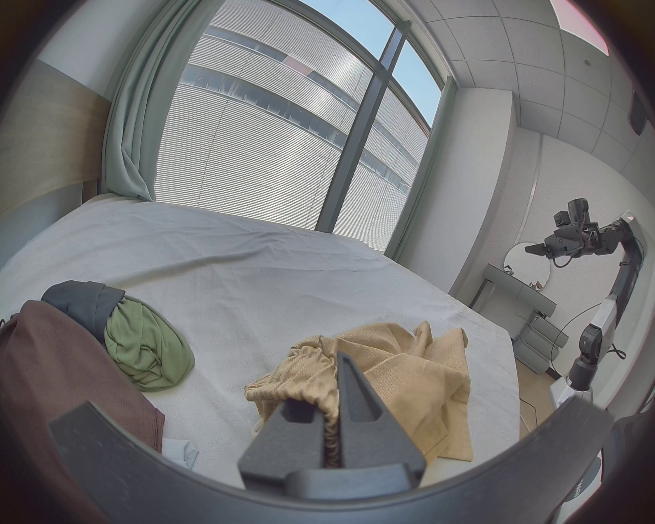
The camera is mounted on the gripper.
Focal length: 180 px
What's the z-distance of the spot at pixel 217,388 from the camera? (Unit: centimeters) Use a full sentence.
The spot at pixel 217,388 has a depth from the camera of 16.8cm.
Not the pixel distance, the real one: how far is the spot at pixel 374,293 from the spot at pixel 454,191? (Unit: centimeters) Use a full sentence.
The segment joining the spot at pixel 374,293 and the spot at pixel 454,191 has a length of 186.8cm.
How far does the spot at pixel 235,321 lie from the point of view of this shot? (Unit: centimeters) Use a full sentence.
From where the picture was taken, the spot at pixel 235,321 is about 28.1cm away.
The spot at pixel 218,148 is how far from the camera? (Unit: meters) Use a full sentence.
The camera is separated from the spot at pixel 218,148 by 0.824m.
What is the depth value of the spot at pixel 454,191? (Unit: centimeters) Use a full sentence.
The range from the camera to the spot at pixel 454,191 is 164.5cm.
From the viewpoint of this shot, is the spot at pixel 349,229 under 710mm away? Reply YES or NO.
NO.
